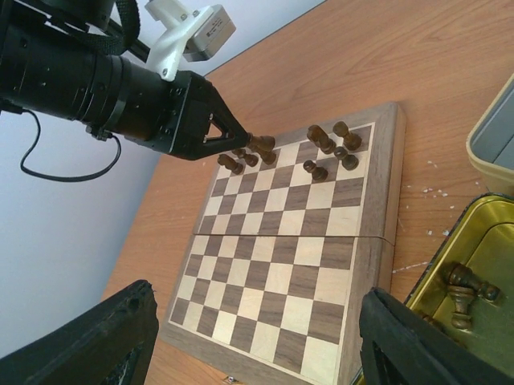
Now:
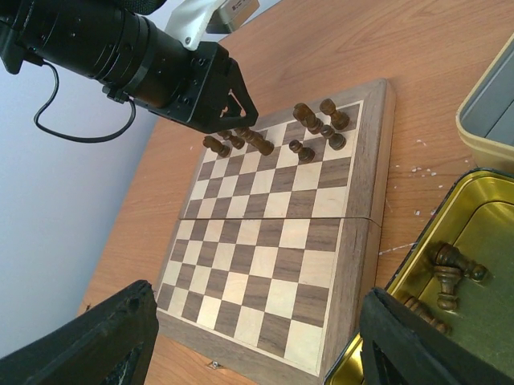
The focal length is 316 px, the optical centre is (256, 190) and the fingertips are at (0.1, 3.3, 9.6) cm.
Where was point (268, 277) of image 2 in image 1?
[283, 293]
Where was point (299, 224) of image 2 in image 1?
[314, 242]
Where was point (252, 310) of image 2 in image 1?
[268, 326]
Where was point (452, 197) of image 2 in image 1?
[465, 219]
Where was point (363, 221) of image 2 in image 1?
[377, 240]
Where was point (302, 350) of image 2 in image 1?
[318, 367]
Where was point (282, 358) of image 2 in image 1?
[298, 374]
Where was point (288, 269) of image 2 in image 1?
[303, 286]
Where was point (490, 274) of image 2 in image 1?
[503, 295]
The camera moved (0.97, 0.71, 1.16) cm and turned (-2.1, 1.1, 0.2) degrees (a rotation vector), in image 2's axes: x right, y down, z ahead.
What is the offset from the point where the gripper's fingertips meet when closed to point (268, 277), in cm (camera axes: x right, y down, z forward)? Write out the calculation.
Match in image 1: (283, 293)
Lens distortion: small
With the camera's turn undone = (283, 293) rotated by (2.1, -1.1, -0.2) degrees = (277, 280)
Disparity in x = 277 - 268 = 9 px, too small to triangulate
Estimated depth ~ 29.3 cm
Right of the camera = (x - centre x) * depth / focal length = (268 - 256) * 29.3 / 316 = 1.1 cm
Down from the camera = (y - centre y) * depth / focal length = (277 - 190) * 29.3 / 316 = 8.1 cm
Offset = (right, down, depth) - fingertips = (1.1, 8.1, 29.3) - (0.1, 3.3, 9.6) = (1.0, 4.8, 19.7) cm
If I closed now, would that point be between the fingertips? no
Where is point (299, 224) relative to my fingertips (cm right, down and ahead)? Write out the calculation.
Match in image 1: (314, 242)
Lens distortion: small
With the camera's turn undone = (314, 242) rotated by (2.1, -1.1, -0.2) degrees = (308, 230)
Disparity in x = 308 - 299 = 9 px, too small to triangulate
Estimated depth ~ 29.3 cm
Right of the camera = (x - centre x) * depth / focal length = (299 - 256) * 29.3 / 316 = 4.0 cm
Down from the camera = (y - centre y) * depth / focal length = (224 - 190) * 29.3 / 316 = 3.2 cm
Offset = (right, down, depth) - fingertips = (4.0, 3.2, 29.3) - (0.1, 3.3, 9.6) = (3.9, -0.1, 19.7) cm
If I closed now, would that point be between the fingertips? no
